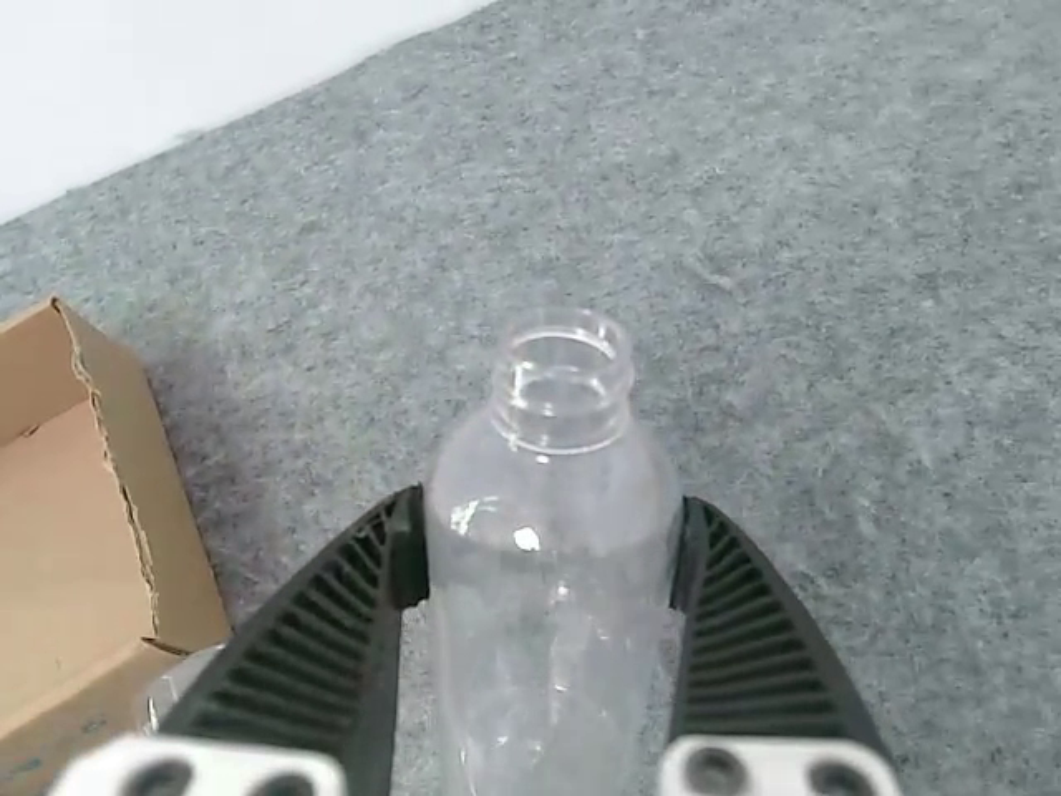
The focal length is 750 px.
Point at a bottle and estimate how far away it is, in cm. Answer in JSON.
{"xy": [554, 498], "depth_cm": 12.1}
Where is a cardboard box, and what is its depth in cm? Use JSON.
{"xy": [108, 589], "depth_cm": 29.3}
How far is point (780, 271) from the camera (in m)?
0.29
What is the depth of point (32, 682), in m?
0.28
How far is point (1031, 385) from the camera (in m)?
0.25
